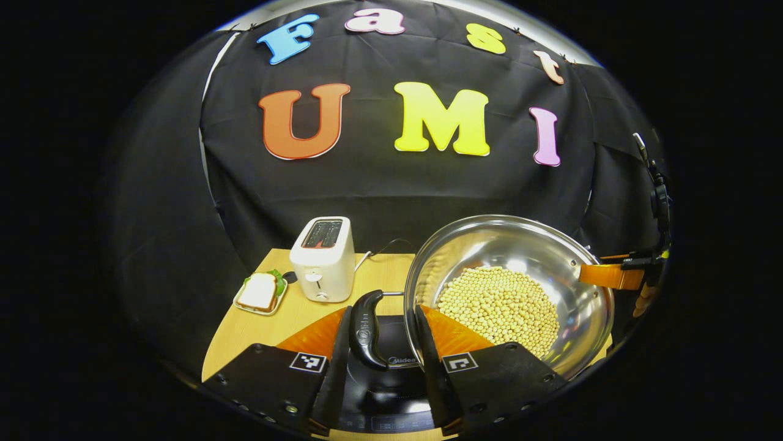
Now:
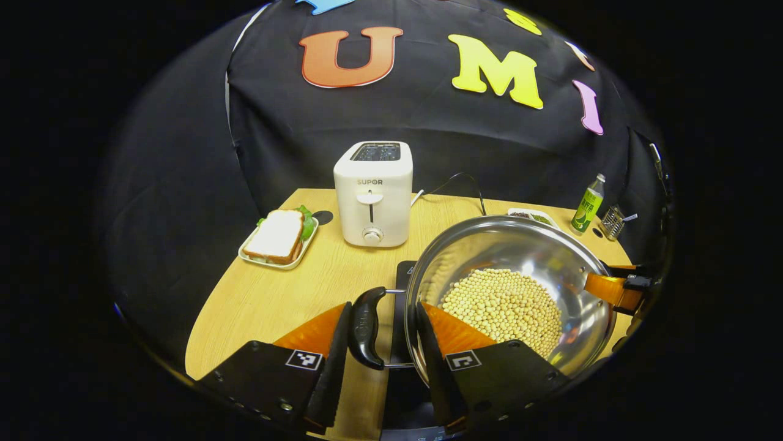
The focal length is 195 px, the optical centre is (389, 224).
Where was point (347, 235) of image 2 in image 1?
[306, 294]
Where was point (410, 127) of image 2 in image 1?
[359, 196]
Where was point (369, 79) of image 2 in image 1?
[320, 151]
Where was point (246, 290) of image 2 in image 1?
[242, 330]
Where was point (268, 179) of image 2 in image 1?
[248, 237]
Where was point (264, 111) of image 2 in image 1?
[239, 177]
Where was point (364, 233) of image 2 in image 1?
[316, 294]
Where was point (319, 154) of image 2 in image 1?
[285, 220]
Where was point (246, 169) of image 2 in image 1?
[230, 225]
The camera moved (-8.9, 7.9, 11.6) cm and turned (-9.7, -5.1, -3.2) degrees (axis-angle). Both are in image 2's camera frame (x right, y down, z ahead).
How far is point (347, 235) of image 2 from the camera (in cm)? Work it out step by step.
Match in image 1: (306, 294)
Lens distortion: too large to triangulate
Depth ≈ 29.6 cm
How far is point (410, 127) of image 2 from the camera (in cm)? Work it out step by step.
Match in image 1: (359, 196)
Lens distortion: too large to triangulate
Depth ≈ 44.1 cm
